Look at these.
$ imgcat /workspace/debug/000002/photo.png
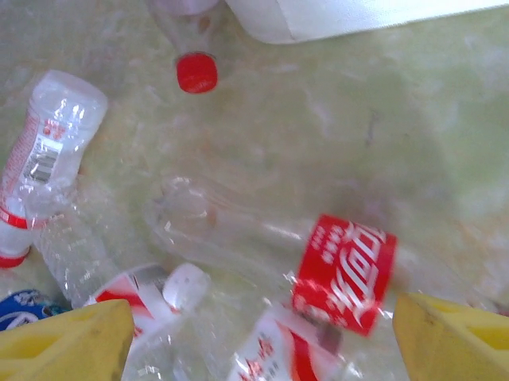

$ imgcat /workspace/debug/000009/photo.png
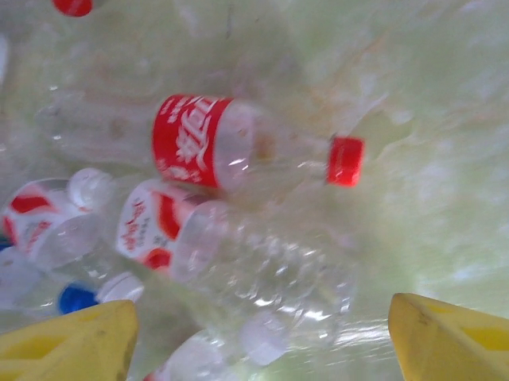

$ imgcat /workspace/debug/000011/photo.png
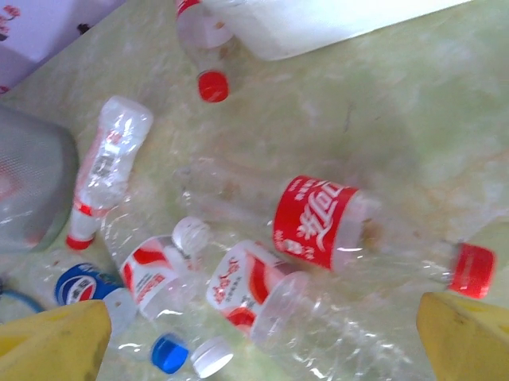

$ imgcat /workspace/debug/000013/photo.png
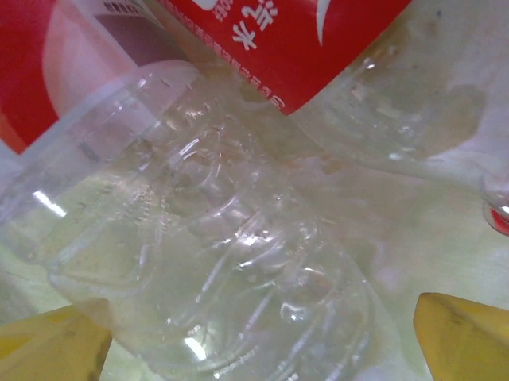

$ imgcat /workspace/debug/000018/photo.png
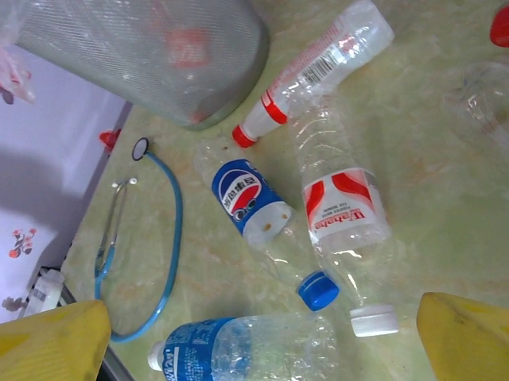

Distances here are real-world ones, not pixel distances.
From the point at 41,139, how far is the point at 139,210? My estimate is 0.306 metres.
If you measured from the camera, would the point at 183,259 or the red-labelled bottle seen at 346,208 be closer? Pretty sure it's the red-labelled bottle seen at 346,208.
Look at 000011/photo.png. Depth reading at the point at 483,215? The point at 483,215 sits about 0.206 metres away.
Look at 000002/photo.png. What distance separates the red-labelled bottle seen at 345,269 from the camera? 0.162 metres from the camera.
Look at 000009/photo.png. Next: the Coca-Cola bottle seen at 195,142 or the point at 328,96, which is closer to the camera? That's the Coca-Cola bottle seen at 195,142.
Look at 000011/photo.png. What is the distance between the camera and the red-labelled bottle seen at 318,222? About 0.199 metres from the camera.
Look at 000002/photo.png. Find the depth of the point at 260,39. Depth: 0.250 metres.
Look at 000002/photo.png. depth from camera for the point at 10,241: Somewhere near 0.297 metres.
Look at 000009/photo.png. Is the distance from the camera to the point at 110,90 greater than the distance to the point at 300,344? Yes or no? yes
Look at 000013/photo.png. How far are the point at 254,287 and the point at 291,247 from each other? Around 0.023 metres.
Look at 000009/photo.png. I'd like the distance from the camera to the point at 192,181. Close to 0.206 metres.
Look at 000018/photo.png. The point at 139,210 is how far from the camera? The camera is 0.518 metres from the point at 139,210.
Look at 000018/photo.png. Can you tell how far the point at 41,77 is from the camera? Depth: 0.608 metres.
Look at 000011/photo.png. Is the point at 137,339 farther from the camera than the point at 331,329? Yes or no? yes
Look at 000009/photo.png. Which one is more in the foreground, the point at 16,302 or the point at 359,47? The point at 359,47.
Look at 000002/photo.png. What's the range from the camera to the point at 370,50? Somewhere near 0.223 metres.
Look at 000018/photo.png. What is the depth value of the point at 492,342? Around 0.064 metres.
